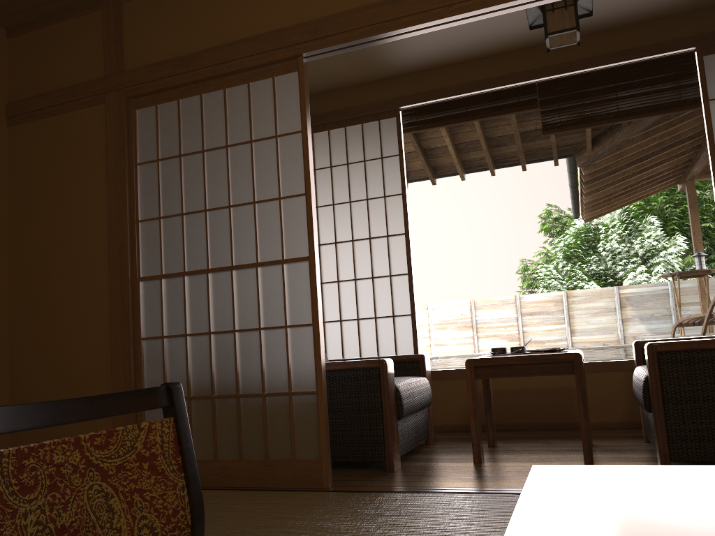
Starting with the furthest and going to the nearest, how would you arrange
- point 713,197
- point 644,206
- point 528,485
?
point 644,206
point 713,197
point 528,485

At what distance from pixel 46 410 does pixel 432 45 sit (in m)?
3.63

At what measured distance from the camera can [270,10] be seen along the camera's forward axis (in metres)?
2.91

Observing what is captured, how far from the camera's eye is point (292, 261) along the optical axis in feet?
9.14

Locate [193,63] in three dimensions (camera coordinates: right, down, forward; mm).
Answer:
(-801, -1056, 3017)

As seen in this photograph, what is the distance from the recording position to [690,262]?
14475 mm

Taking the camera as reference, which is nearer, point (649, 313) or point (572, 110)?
point (572, 110)

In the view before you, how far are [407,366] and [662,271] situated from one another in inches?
436

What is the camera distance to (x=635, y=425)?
3743 millimetres

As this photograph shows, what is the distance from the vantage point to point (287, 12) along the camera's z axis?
287 centimetres

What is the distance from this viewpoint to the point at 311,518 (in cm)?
219

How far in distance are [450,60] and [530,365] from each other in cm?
232

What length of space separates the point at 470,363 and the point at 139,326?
64.2 inches

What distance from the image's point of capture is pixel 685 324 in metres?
5.58

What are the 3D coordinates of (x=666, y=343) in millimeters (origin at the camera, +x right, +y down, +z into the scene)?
(1263, 259, 2531)

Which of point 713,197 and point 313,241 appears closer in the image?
point 313,241

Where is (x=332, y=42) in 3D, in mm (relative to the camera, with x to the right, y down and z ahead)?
(-114, -1064, 2774)

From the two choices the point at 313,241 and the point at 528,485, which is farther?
the point at 313,241

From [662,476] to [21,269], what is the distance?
3.29 meters

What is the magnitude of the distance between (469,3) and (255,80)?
1.04m

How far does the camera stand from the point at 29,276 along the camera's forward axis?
330 cm

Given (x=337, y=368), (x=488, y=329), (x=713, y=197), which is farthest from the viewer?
(x=713, y=197)

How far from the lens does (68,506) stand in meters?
0.94
